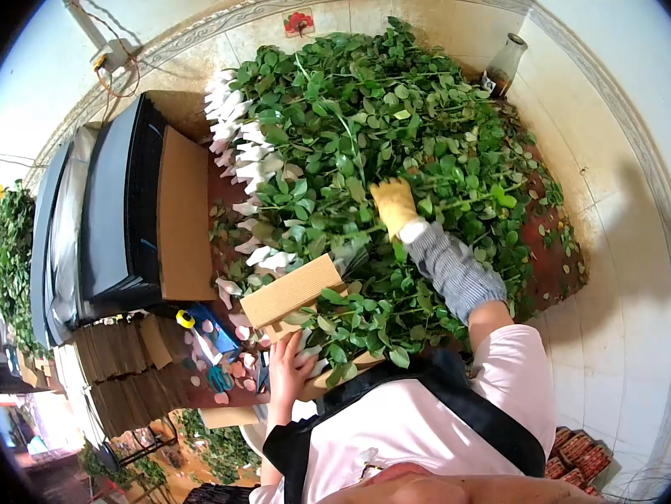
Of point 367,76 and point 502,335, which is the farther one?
point 367,76

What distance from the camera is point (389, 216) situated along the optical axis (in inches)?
20.72

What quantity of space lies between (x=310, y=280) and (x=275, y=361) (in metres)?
0.182

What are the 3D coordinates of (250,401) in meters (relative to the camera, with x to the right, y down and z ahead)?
(-0.274, 0.469, 0.688)

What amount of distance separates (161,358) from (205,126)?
0.783m

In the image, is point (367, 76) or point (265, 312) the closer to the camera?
point (265, 312)

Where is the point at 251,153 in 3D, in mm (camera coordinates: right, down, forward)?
(-204, -236, 567)

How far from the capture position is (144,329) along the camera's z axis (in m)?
0.609

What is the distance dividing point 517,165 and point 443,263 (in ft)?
2.084

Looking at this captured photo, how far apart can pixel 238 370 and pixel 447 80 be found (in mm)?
1061

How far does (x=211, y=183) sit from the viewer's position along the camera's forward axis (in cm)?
81.0

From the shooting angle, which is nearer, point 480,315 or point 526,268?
point 480,315

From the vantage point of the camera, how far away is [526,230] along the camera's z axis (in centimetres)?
67.8

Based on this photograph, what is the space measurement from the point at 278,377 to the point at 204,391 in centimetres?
41.8

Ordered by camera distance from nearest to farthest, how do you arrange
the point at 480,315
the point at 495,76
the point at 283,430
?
the point at 283,430
the point at 480,315
the point at 495,76

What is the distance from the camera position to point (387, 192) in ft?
1.820

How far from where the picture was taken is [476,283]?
40.2cm

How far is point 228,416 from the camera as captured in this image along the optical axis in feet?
2.254

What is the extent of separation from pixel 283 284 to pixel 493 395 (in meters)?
0.419

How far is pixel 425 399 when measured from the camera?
23.9cm

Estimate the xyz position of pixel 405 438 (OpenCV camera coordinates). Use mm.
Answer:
(67, 188, 202)

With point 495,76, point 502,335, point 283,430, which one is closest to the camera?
point 502,335

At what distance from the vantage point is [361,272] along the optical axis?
0.594 meters
